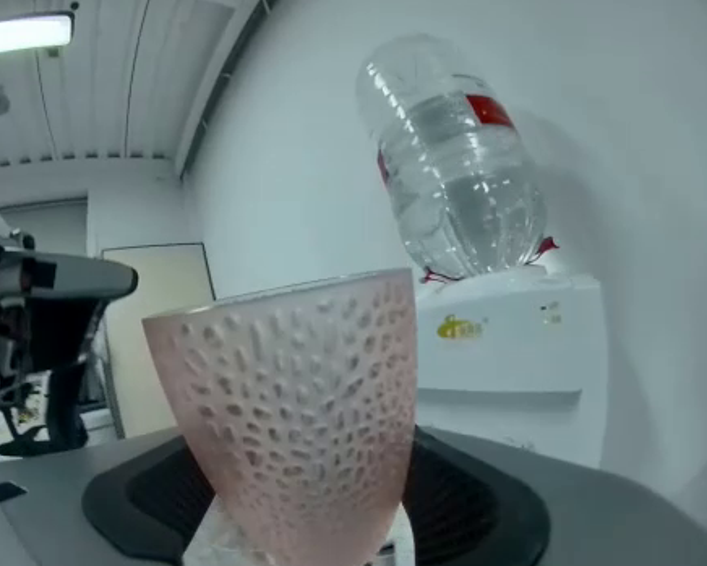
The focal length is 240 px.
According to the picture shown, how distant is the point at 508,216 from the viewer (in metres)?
0.315

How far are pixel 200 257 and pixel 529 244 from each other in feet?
7.752

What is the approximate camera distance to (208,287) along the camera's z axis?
1.935 meters

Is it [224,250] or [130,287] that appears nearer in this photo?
[130,287]

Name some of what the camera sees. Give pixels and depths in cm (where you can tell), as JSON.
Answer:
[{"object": "cup", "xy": [295, 417]}, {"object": "dispenser", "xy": [506, 351], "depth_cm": 25.5}]

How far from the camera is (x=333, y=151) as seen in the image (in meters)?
0.877

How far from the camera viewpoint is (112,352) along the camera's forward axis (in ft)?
4.076

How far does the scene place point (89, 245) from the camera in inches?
58.16

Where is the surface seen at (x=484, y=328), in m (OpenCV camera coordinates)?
(0.151, 0.050, 0.272)

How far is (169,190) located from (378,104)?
111.22 inches

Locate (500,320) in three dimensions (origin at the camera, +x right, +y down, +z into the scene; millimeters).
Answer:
(164, 39, 260)

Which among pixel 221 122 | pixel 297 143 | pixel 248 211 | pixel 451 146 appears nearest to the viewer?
pixel 451 146

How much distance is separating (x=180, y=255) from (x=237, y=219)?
92.7 centimetres

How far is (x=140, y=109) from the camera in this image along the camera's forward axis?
56.34 inches

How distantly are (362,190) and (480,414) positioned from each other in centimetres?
72.1

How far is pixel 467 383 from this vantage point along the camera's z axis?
0.935 ft

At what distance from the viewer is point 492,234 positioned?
0.327 meters

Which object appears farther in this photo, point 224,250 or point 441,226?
point 224,250
